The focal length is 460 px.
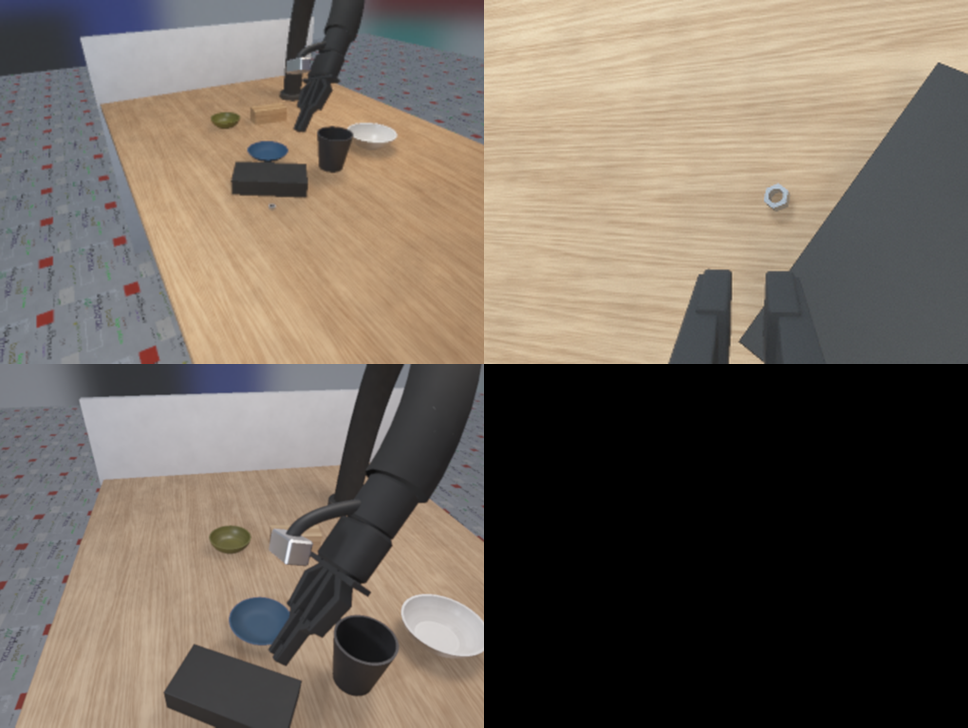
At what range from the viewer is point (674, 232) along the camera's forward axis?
0.914 ft

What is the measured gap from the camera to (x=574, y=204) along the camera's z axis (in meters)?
0.314

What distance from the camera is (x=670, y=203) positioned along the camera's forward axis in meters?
0.287

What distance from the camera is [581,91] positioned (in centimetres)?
34.9

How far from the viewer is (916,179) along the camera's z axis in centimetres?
20.2
